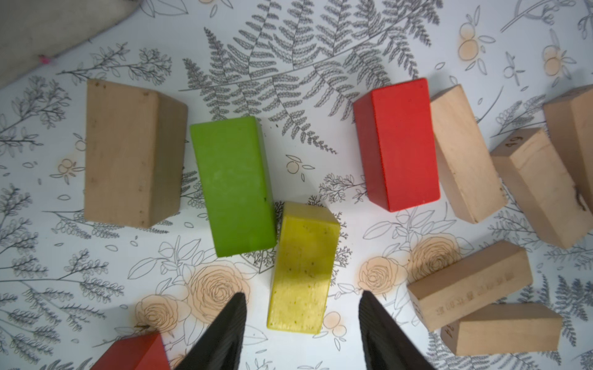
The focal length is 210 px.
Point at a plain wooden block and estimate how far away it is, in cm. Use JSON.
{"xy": [464, 154], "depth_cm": 12.0}
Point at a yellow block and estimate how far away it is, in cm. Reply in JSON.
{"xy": [304, 269], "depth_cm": 10.7}
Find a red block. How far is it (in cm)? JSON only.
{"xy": [401, 144], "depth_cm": 10.3}
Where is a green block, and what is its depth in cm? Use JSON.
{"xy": [233, 186], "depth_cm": 9.9}
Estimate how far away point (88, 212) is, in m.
0.096
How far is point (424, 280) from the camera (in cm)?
14.3
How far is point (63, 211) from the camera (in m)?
0.122
